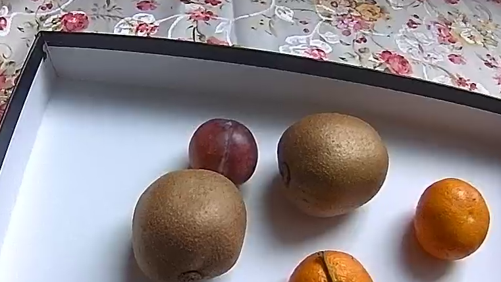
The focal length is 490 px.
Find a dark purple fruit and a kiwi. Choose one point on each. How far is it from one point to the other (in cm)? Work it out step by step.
Dark purple fruit: pixel (224, 147), depth: about 23.2 cm
Kiwi: pixel (191, 219), depth: about 20.4 cm
Gap across the image: about 3.7 cm
Depth gap = 23.2 - 20.4 = 2.8 cm
Straight-line distance = sqrt(gap across the image^2 + depth gap^2) = sqrt(3.7^2 + 2.8^2) = 4.6 cm
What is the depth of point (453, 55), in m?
0.31
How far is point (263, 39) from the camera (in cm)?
30.5
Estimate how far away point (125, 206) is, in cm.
25.1
